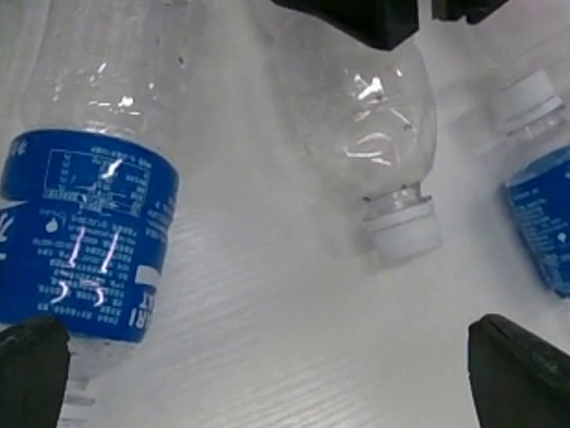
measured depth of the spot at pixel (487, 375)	13.4 cm
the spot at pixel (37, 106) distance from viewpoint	27.9 cm
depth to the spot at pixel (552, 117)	37.0 cm
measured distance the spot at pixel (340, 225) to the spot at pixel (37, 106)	15.3 cm
